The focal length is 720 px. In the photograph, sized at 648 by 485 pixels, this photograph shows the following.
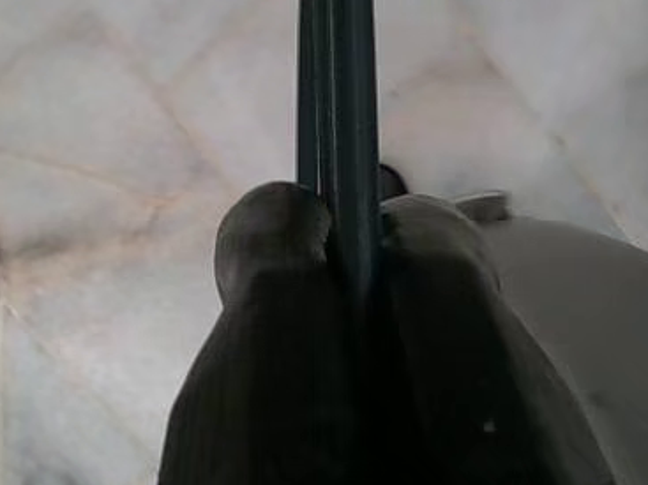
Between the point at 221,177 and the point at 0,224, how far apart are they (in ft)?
0.684

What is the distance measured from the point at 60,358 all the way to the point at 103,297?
71 mm

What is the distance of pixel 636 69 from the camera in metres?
0.619

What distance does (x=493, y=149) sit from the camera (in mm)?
630

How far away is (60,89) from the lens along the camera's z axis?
62.7 centimetres

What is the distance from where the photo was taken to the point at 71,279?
2.126 ft

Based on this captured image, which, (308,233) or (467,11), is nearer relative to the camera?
(308,233)

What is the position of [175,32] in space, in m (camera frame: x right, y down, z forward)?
(-0.131, -0.186, 0.619)

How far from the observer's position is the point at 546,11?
613mm

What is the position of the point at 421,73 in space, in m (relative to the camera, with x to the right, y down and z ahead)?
(0.084, -0.148, 0.621)

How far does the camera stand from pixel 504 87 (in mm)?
622

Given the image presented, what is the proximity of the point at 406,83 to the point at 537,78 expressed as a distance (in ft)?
0.370

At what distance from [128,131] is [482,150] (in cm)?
31.5

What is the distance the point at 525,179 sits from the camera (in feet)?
2.077

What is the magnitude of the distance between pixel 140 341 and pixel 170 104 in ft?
0.709

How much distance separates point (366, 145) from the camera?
0.087 metres

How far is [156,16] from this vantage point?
618 millimetres

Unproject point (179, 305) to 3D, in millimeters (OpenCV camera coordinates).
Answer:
(-131, 57, 650)

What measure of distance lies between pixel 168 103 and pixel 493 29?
291mm

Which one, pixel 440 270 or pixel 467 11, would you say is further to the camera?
pixel 467 11

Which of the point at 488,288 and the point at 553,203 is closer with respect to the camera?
the point at 488,288
